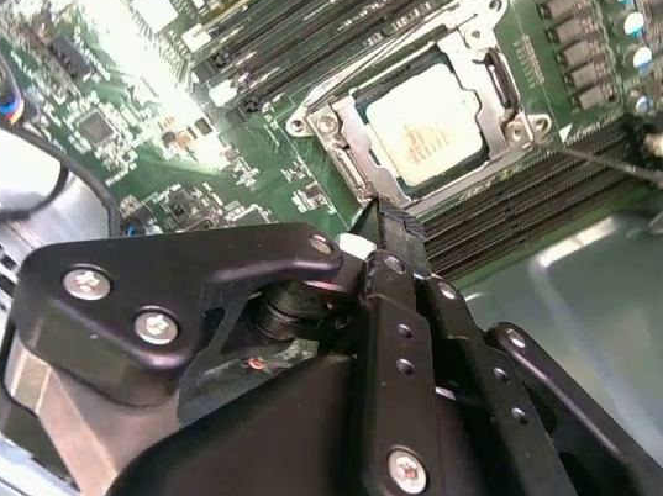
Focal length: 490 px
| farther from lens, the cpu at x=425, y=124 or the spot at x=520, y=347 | the cpu at x=425, y=124 |
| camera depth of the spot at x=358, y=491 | 61 millimeters |
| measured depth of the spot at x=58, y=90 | 211 millimeters |
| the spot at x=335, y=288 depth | 115 millimeters |
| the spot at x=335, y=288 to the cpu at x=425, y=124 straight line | 123 millimeters |
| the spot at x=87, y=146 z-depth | 223 millimeters |
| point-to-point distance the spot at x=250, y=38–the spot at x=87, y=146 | 89 millimeters |
